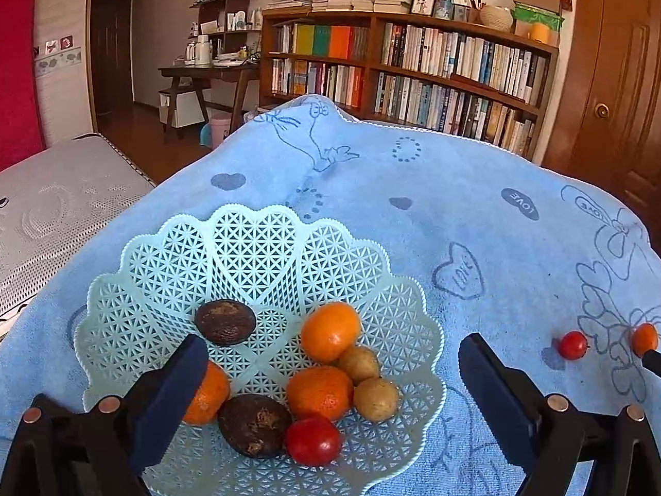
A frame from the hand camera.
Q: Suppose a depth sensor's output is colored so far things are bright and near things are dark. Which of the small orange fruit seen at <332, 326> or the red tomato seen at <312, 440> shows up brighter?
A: the small orange fruit
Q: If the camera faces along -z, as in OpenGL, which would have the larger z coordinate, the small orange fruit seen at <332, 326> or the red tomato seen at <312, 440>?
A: the red tomato
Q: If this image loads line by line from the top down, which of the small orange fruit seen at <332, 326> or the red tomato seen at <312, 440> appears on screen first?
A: the small orange fruit
